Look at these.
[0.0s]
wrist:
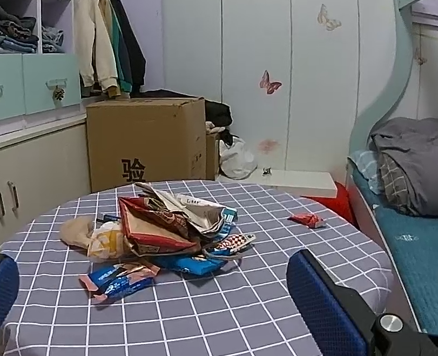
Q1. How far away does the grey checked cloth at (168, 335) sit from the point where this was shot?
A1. Roughly 30.5 cm from the viewpoint.

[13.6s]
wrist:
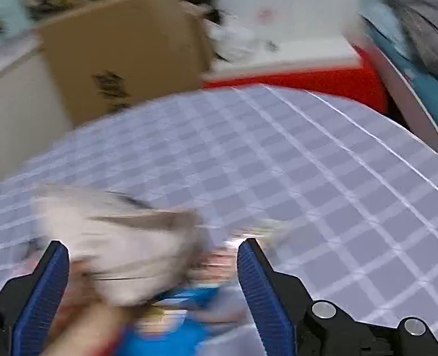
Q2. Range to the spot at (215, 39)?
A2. 136.2 cm or so.

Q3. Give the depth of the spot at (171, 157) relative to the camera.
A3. Around 36.8 cm.

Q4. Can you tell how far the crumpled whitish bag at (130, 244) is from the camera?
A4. About 19.6 cm from the camera.

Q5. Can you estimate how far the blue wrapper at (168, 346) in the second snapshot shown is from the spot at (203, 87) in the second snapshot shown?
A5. About 125.2 cm.

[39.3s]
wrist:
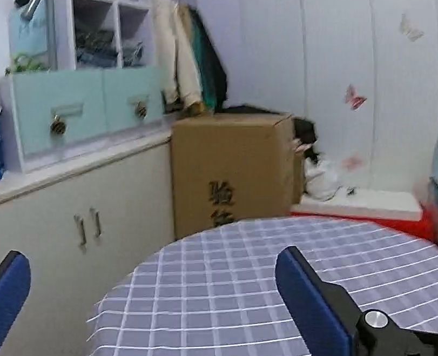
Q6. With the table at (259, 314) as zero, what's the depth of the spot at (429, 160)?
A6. 118.2 cm, approximately.

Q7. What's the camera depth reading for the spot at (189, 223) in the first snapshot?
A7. Its depth is about 43.7 cm.

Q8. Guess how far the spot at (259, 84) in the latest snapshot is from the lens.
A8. That's 182.6 cm.

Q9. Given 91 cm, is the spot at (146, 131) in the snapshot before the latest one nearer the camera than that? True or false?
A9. true

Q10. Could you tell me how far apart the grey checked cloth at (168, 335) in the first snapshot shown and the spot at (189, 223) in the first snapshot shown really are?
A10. Just about 16.5 cm.

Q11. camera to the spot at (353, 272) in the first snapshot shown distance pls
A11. Depth: 41.1 cm.

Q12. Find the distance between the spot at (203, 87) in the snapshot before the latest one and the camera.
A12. I'd say 133.9 cm.

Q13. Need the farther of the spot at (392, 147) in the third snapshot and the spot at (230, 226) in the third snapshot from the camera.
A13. The spot at (392, 147) in the third snapshot is the more distant one.

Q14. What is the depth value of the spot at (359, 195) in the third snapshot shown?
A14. Close to 167.6 cm.

